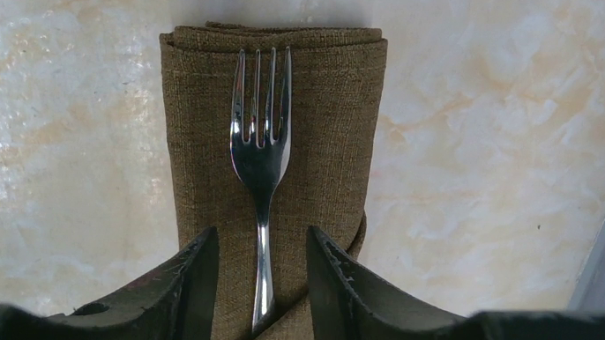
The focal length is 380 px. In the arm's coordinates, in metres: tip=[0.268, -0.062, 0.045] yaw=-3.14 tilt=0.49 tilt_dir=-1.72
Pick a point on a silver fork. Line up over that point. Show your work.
Silver fork: at (260, 156)
Going straight down, the gripper lands at: (260, 216)
Offset right in the picture ≈ 0.000 m
Offset up in the picture ≈ 0.027 m
Picture right, in the arm's axes = (cos(yaw), sin(yaw)) = (cos(-3.14), sin(-3.14)) = (-1.000, -0.002)
Picture up, in the arm's axes = (-sin(yaw), cos(yaw)) = (0.002, -1.000)
Move = offset right × picture right + offset up × picture up = 0.000 × (-1.000, -0.002) + 0.027 × (0.002, -1.000) = (0.000, -0.027) m
New position = tip + move = (0.268, -0.062) + (0.000, -0.027) = (0.268, -0.089) m
Length of the move = √(0.000² + (-0.027)²) = 0.027 m
Lined up to begin with (within 0.02 m)? 0.027 ≥ 0.02, so no
